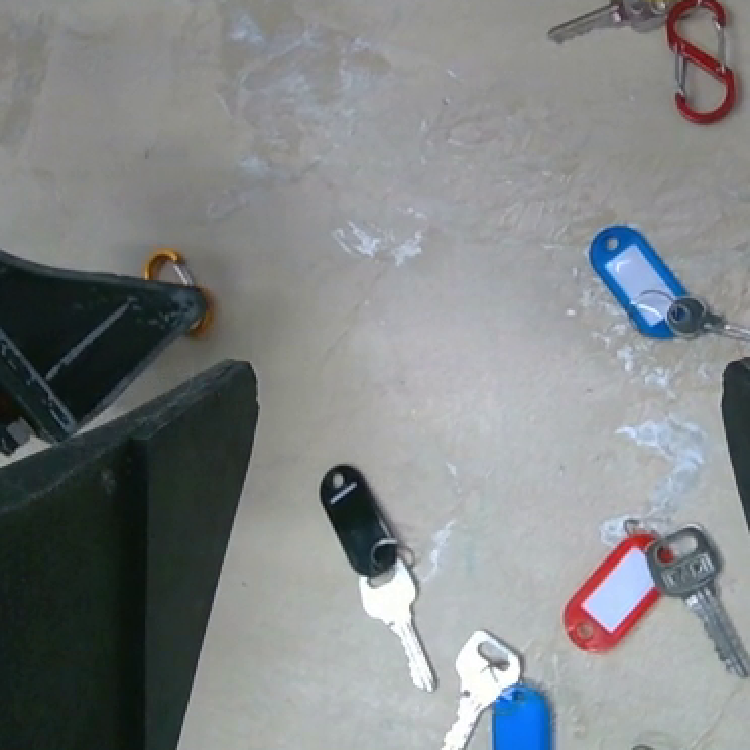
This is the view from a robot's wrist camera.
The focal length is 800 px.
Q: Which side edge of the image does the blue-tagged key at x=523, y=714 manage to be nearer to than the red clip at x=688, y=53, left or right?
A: left
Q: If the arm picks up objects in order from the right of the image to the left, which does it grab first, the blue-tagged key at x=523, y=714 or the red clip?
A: the red clip
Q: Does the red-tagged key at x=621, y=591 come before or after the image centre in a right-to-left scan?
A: before
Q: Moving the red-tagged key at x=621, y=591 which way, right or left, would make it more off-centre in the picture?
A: right
